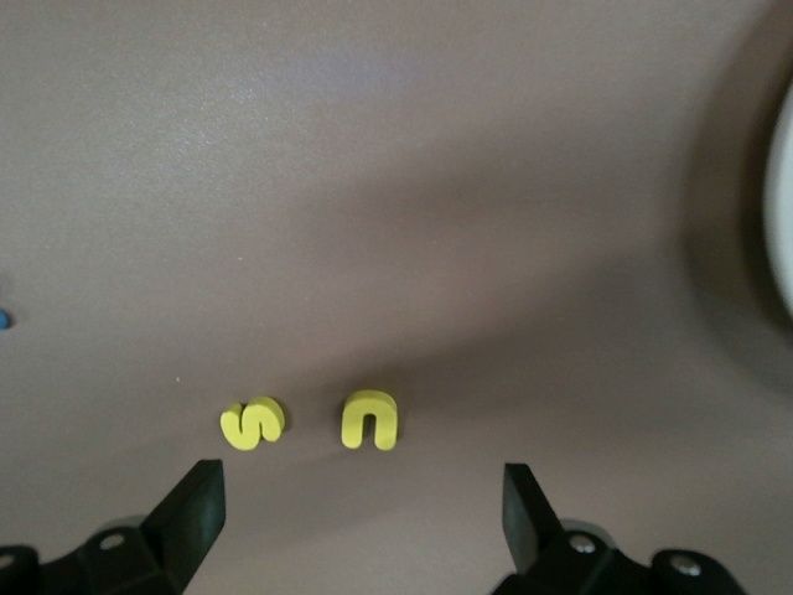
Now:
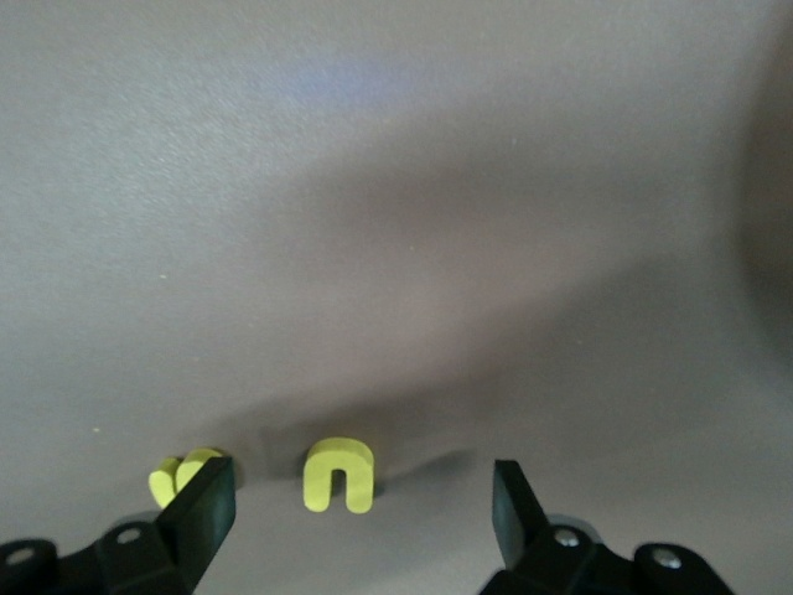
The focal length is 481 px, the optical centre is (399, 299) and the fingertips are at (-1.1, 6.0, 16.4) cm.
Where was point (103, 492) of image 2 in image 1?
[181, 430]
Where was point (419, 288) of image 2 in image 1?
[438, 273]
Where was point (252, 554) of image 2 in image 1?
[297, 483]
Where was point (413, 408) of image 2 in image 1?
[431, 366]
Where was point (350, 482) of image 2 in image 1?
[379, 424]
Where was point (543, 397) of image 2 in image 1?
[533, 362]
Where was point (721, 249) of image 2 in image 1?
[670, 250]
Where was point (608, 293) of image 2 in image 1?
[584, 281]
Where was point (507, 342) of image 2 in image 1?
[505, 318]
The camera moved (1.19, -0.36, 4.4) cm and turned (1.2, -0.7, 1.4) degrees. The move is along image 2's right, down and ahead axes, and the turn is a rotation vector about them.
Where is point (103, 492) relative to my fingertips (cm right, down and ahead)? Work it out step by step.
In image 1: (181, 430)
Lens distortion: small
With the camera's turn undone = (181, 430) rotated by (-1.2, 0.7, -1.4) degrees = (190, 445)
Shift in x = 190 - 103 = 87 px
Pixels from centre = 190 - 399 = -209 px
Depth = (focal length * move right - pixels from centre * move ahead) / shift = (481 * 1.19 - (-209) * 4.4) / 87 = (572.39 - (-919.6)) / 87 = 1491.99 / 87 = 17.1 cm
Right of the camera ~ -10.7 cm
Down from the camera ~ 7.0 cm
Offset = (right, down, depth) - fingertips = (-10.7, 7.0, 17.1) - (-1.1, 6.0, 16.4) = (-9.6, 1.0, 0.7) cm
Would the fingertips close on that exact spot? no
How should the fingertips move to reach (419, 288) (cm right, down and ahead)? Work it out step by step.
In image 1: (438, 273)
Lens distortion: small
With the camera's turn undone = (438, 273) rotated by (-1.2, 0.7, -1.4) degrees = (443, 282)
Shift in x = 443 - 419 = 24 px
Pixels from centre = 443 - 399 = 44 px
Depth = (focal length * move right - pixels from centre * move ahead) / shift = (481 * 1.19 - 44 * 4.4) / 24 = (572.39 - 193.6) / 24 = 378.79 / 24 = 15.8 cm
Right of the camera = (x - centre x) * depth / focal length = (419 - 399) * 15.8 / 481 = 0.7 cm
Down from the camera = (y - centre y) * depth / focal length = (288 - 299) * 15.8 / 481 = -0.4 cm
Offset = (right, down, depth) - fingertips = (0.7, -0.4, 15.8) - (-1.1, 6.0, 16.4) = (1.8, -6.4, -0.6) cm
Would the fingertips close on that exact spot? no
